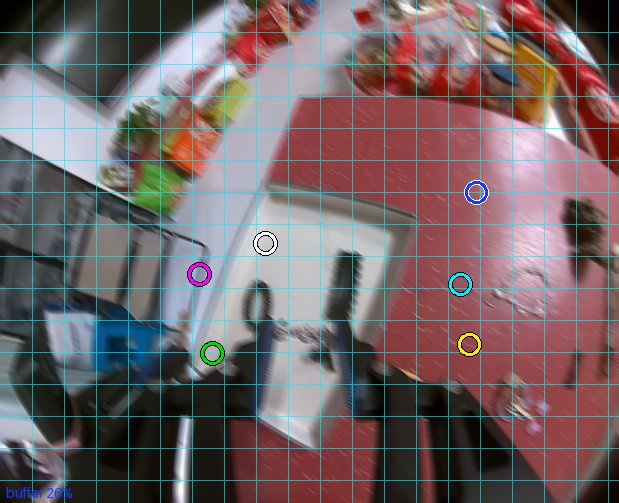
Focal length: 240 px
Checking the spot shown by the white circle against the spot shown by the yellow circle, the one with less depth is the spot shown by the yellow circle.
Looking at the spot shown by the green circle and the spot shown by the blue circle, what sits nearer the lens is the spot shown by the blue circle.
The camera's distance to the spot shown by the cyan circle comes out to 22.9 centimeters.
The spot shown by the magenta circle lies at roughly 111.8 centimeters from the camera.
